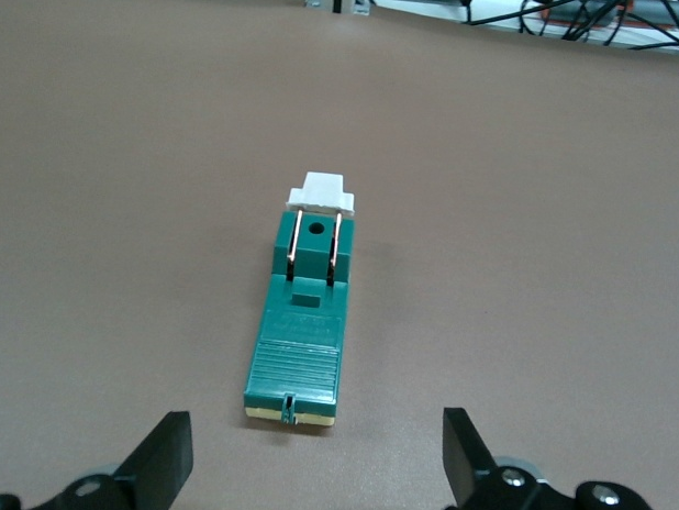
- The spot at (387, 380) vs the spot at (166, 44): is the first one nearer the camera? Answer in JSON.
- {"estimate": true}
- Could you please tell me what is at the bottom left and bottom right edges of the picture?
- Those are the black fingers of a gripper, fitted with metal screws.
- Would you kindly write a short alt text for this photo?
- A green plastic electrical device with a white end and two metal strips lies between the black jaws of a gripper.
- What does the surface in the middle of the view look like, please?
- A plain, smooth, brownish-beige surface
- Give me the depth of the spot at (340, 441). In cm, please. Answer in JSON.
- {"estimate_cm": 20.8}
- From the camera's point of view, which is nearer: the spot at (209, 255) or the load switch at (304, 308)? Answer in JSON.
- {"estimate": "load switch at (304, 308)"}
